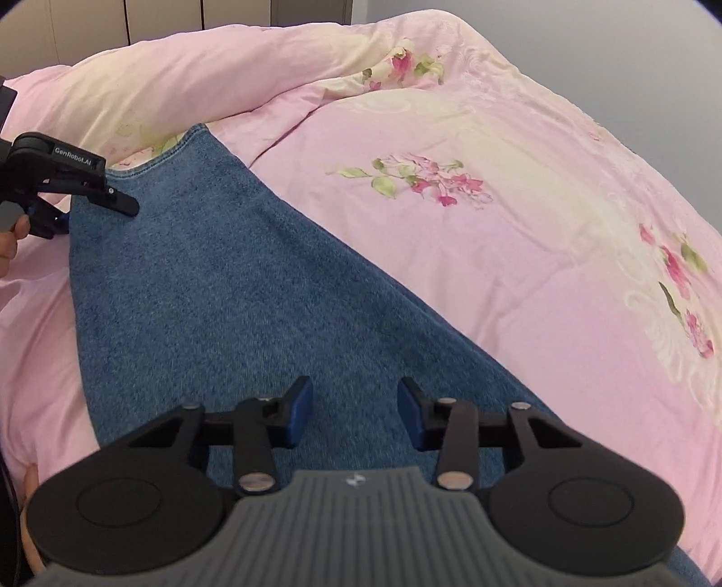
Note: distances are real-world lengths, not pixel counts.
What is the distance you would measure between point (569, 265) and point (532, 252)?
0.04 metres

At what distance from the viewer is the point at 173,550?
0.04 metres

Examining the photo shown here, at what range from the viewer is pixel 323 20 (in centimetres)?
200.6

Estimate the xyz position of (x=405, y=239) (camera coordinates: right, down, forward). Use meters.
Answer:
(0.042, -0.053, 0.270)

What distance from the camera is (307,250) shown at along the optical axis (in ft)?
0.66

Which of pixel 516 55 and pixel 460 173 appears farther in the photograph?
pixel 516 55

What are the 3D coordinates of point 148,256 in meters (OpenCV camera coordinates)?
(-0.143, -0.033, 0.202)

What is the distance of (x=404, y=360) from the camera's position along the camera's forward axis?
159 mm

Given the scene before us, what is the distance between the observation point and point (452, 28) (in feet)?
1.80

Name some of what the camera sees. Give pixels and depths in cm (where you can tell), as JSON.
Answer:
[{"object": "pink floral duvet", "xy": [496, 270], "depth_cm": 25.7}, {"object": "grey wall", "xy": [632, 54]}]

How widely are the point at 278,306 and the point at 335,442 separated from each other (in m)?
0.08

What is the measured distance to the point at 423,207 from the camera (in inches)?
11.63

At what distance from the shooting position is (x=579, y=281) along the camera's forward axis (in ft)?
0.84

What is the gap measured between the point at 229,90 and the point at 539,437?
469 mm

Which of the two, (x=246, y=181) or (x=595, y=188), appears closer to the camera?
(x=246, y=181)

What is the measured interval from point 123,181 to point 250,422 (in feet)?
1.07

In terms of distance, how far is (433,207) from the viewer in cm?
29.6

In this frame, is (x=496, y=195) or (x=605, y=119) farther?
(x=605, y=119)
